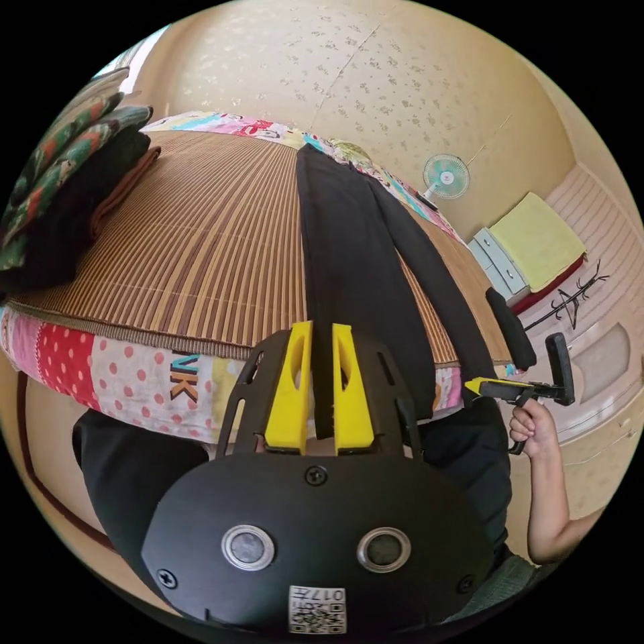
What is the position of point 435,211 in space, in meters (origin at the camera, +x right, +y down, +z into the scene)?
(0.989, -1.043, 1.322)

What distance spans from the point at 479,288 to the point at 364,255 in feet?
2.700

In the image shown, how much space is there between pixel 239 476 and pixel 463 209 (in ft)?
8.855

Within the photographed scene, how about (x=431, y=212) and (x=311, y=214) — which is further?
(x=431, y=212)

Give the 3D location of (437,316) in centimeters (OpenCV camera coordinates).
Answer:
(25.8, -2.7, 38.4)

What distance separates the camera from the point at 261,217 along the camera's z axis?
29.3 cm

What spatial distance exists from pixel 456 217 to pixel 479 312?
1.952m

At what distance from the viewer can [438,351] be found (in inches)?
12.91

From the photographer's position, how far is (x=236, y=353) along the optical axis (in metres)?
0.173

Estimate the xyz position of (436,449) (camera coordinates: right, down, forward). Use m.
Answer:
(0.307, 0.331, 0.399)

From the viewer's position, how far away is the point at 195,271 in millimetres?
191

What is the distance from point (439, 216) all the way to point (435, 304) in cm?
150.0

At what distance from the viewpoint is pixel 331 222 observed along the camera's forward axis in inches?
13.82

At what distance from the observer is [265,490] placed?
41 millimetres

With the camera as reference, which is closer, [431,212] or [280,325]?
[280,325]

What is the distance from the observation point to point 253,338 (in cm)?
18.8

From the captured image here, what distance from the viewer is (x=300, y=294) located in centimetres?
24.7

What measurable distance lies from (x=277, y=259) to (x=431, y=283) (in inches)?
13.83

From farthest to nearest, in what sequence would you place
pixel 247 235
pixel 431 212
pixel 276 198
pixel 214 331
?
pixel 431 212 > pixel 276 198 > pixel 247 235 > pixel 214 331

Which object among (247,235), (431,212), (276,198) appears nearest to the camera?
(247,235)

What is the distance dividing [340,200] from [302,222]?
0.178 meters

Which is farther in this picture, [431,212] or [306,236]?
[431,212]

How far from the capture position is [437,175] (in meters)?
1.135
